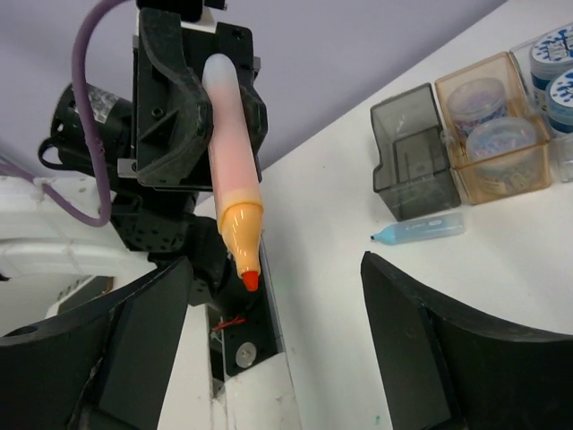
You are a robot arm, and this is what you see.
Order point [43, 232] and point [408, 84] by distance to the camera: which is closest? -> Point [43, 232].
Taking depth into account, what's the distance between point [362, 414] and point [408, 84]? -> ~0.488 meters.
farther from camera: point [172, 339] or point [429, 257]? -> Point [429, 257].
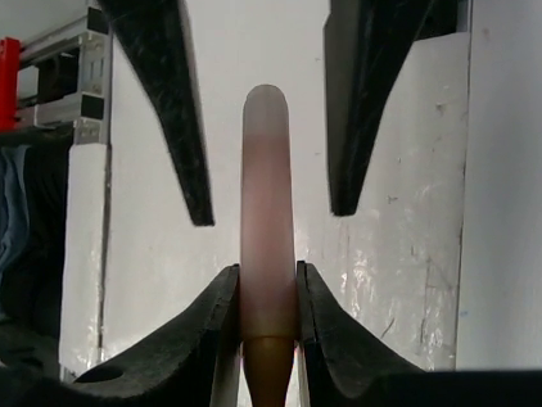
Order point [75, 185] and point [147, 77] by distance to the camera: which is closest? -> Point [147, 77].
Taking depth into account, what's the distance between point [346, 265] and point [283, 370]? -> ~0.268 meters.
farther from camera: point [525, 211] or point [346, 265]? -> Point [346, 265].
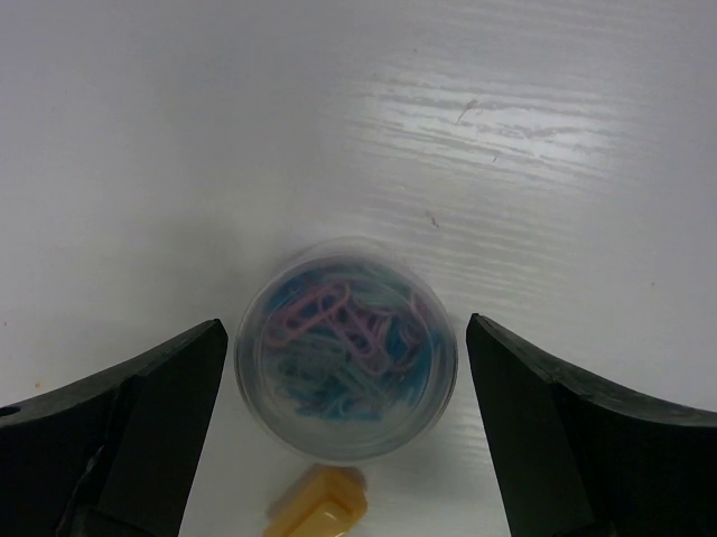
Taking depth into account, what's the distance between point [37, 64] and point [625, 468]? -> ~0.205 meters.
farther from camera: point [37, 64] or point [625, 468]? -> Point [37, 64].
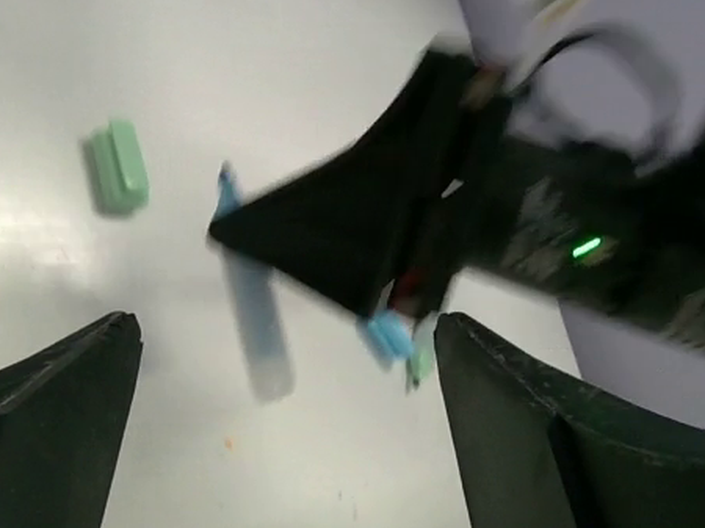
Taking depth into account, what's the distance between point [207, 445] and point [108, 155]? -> ~0.151 meters.
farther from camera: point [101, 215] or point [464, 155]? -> Point [101, 215].
